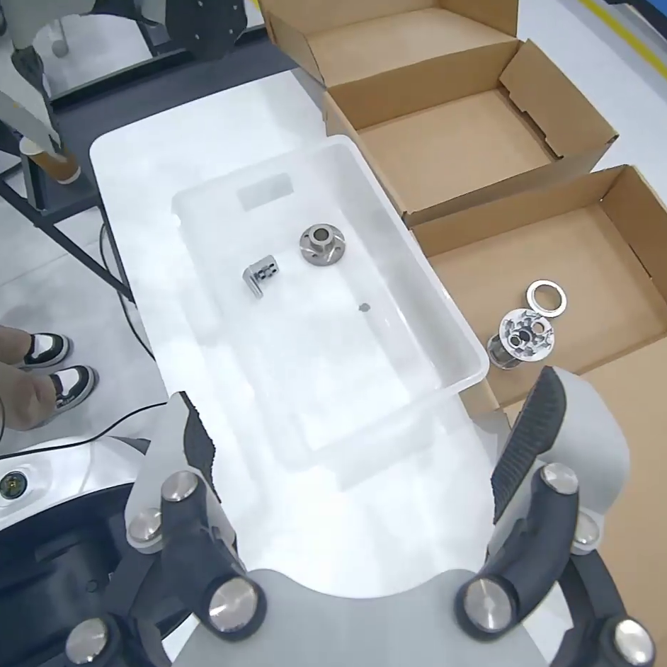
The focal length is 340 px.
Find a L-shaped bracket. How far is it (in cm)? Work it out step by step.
Location: (259, 276)
Edges: (248, 286), (277, 265)
Span in pixels = √((277 - 248)² + (286 - 265)²) = 36 px
True span ≈ 4.1 cm
Distance from the camera = focal length × true span / span in pixels = 340 × 4.1 / 36 = 38.7 cm
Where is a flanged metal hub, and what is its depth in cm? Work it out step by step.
Location: (321, 243)
Edges: (299, 244), (345, 244)
Span in pixels = 345 - 299 = 46 px
True span ≈ 5.5 cm
Distance from the camera = focal length × true span / span in pixels = 340 × 5.5 / 46 = 40.7 cm
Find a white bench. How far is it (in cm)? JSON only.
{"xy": [134, 195], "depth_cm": 44.4}
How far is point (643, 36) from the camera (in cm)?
158.0
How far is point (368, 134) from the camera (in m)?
0.492
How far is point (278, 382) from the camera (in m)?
0.370
